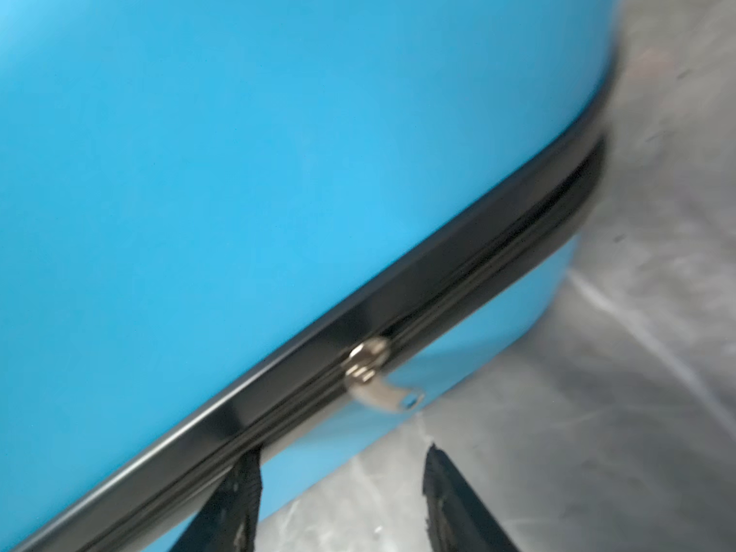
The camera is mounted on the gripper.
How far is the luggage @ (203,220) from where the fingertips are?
~7.5 centimeters
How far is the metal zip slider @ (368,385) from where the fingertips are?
~2.3 centimeters
